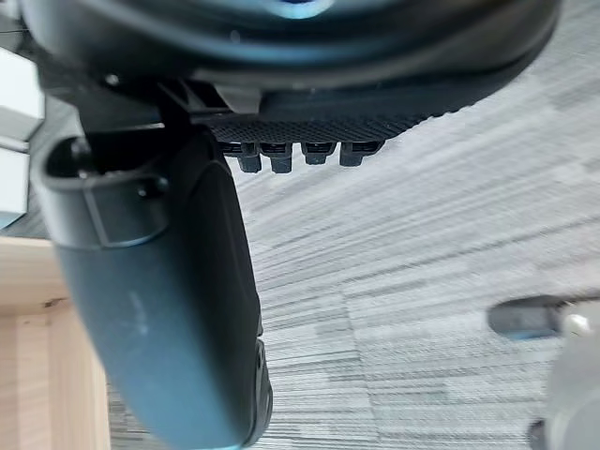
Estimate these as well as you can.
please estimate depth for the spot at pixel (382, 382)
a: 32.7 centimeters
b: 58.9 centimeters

b

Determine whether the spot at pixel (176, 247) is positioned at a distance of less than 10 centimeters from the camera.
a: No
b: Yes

b

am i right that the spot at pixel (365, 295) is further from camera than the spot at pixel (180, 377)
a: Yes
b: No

a

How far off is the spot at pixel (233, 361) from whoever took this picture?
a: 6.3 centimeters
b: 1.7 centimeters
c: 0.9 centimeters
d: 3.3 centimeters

a

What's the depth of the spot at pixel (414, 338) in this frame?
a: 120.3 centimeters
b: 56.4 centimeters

b

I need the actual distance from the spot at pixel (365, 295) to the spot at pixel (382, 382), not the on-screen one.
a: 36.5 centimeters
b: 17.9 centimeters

b

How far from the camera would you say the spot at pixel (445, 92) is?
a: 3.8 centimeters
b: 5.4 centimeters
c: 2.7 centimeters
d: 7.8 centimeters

b

